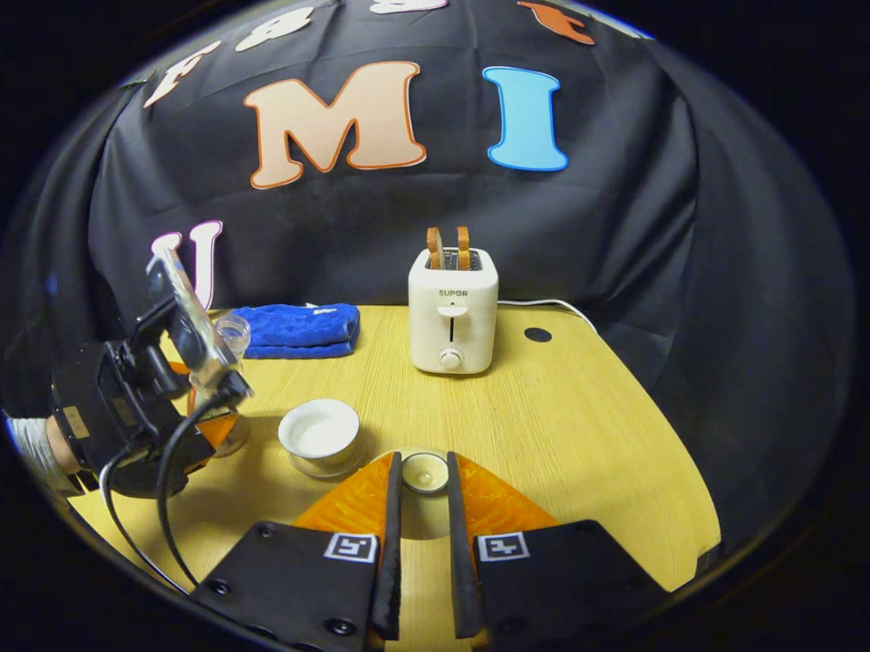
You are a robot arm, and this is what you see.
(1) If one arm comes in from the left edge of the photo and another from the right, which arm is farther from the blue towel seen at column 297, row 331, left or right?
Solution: right
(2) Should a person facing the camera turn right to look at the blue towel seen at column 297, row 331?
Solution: yes
